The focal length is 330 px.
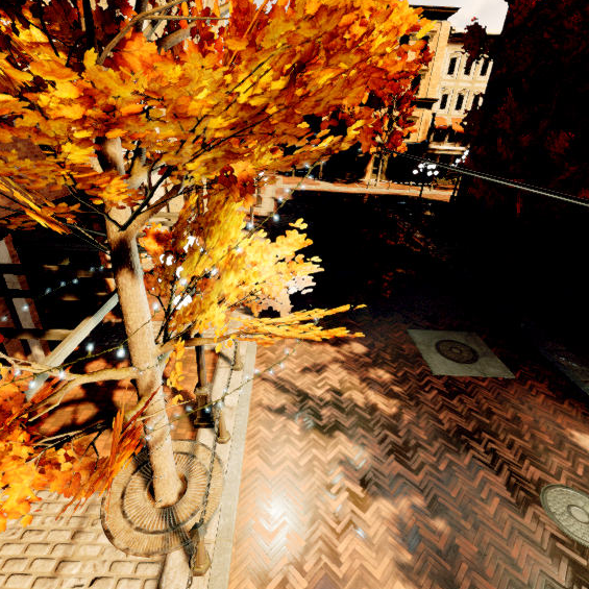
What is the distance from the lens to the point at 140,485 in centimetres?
519

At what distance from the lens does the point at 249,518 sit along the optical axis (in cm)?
504

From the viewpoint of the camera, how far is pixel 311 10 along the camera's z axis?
1.29m

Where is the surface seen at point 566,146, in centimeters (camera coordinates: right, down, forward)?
(665, -363, 851)

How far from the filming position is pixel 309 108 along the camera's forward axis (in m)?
2.00

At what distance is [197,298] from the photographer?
345cm

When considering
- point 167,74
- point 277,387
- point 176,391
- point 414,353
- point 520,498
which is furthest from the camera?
point 414,353

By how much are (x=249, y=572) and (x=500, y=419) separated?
5.80 meters

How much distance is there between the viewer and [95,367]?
24.9 feet

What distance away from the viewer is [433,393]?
7793 millimetres

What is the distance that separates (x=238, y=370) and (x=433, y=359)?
5111 mm

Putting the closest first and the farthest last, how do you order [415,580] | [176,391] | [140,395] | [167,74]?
[167,74]
[140,395]
[415,580]
[176,391]

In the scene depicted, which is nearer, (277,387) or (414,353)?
(277,387)

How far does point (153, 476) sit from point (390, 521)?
3.64 meters

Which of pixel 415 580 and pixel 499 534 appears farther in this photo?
pixel 499 534

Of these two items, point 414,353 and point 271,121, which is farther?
point 414,353

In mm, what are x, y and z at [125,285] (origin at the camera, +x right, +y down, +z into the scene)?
(-1641, -91, 3161)

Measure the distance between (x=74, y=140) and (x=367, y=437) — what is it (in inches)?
260

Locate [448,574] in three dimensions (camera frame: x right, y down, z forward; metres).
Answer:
(2.09, 3.82, 4.63)

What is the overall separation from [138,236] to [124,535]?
564 cm

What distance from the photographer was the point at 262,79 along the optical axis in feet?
5.20

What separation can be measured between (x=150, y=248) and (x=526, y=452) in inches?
302

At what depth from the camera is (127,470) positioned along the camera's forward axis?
5.39 meters
